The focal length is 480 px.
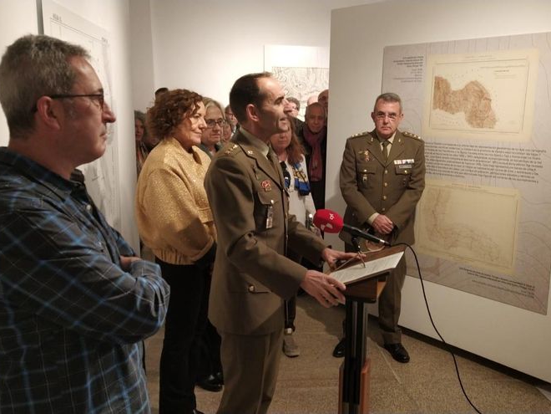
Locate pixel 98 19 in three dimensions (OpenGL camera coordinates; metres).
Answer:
(-1.06, 1.12, -2.96)

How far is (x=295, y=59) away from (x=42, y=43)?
5.17m

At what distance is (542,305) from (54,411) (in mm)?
2754

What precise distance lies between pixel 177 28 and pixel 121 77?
2.51m

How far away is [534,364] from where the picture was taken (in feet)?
9.55

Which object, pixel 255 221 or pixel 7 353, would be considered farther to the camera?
pixel 255 221

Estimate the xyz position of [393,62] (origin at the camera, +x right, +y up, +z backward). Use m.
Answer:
(0.87, 1.06, -3.48)

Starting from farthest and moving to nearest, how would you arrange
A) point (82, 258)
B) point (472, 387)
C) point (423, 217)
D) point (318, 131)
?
point (318, 131) > point (423, 217) > point (472, 387) > point (82, 258)

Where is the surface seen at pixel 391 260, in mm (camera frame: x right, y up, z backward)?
(386, -178, -1586)

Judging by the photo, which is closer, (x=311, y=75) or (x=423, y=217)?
(x=423, y=217)

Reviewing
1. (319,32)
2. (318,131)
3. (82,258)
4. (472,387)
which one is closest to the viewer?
(82,258)

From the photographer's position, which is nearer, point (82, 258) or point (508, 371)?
point (82, 258)

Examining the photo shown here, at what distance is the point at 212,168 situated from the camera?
185cm

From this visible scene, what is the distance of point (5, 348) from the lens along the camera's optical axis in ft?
3.41

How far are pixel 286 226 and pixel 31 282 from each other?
1.20 metres

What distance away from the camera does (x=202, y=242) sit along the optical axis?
7.71 feet

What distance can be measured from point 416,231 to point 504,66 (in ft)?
4.17

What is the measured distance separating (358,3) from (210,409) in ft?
16.3

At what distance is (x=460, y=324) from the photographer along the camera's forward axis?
331 cm

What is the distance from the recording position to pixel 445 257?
3.36m

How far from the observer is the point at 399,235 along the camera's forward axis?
10.7 feet

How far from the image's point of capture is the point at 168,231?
7.54 feet

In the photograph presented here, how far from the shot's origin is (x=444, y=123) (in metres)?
3.25
